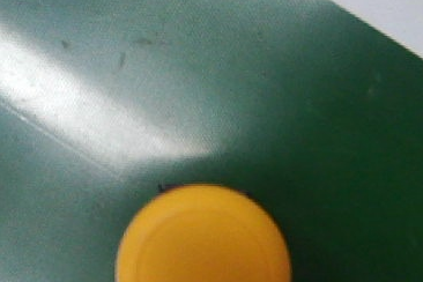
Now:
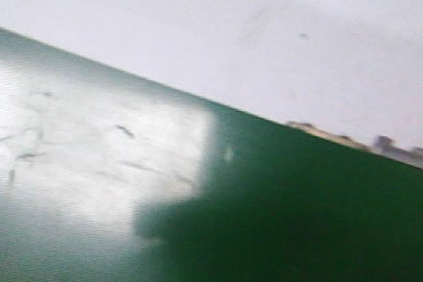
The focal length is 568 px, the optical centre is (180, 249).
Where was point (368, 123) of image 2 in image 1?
out of view
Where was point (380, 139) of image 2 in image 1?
out of view
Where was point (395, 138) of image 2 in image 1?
out of view
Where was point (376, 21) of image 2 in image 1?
out of view
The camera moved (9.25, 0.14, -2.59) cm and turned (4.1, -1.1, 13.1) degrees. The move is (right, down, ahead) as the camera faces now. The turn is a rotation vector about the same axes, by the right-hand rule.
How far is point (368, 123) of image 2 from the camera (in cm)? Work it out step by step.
Match in image 1: out of view, so can't triangulate
Depth ~ 28.5 cm
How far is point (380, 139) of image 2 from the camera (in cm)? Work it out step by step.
Match in image 1: out of view, so can't triangulate
Depth ~ 22.3 cm
